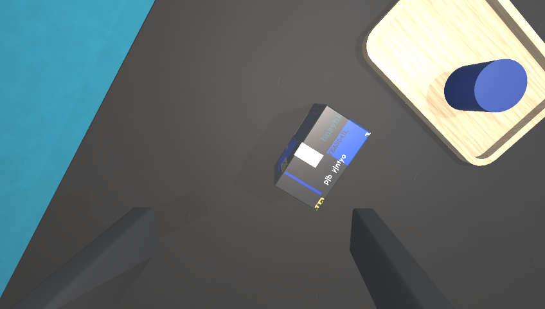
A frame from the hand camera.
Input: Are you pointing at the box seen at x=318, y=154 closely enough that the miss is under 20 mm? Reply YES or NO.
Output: NO
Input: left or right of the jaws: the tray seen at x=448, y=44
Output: Easy: right.
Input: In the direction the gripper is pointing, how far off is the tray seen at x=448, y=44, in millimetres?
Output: 158 mm forward.
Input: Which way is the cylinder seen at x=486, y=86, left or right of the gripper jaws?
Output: Right.
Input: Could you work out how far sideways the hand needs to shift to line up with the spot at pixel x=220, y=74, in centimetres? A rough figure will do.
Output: It's 5 cm to the left.
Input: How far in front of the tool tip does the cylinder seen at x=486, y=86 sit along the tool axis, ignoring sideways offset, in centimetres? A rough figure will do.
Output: The cylinder seen at x=486, y=86: 12 cm.
